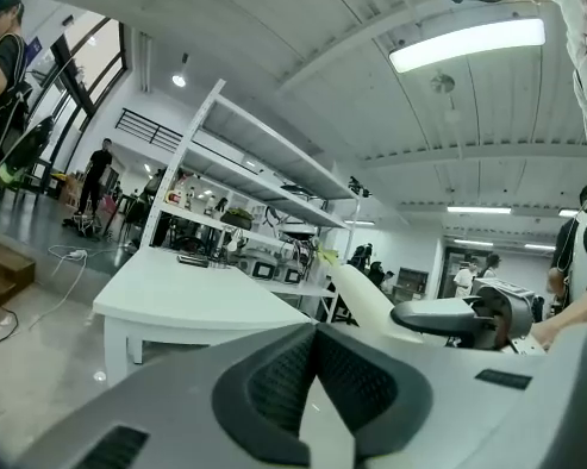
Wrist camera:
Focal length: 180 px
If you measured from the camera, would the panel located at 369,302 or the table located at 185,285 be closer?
The panel.
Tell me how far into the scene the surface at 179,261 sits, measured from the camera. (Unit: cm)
Roughly 81.1 centimetres.
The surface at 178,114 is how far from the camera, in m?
Roughly 4.845 metres.
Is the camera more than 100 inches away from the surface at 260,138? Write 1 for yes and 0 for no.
0
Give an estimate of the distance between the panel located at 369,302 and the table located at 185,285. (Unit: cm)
Roughly 60.0 centimetres.
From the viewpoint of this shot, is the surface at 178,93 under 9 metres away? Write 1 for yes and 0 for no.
1
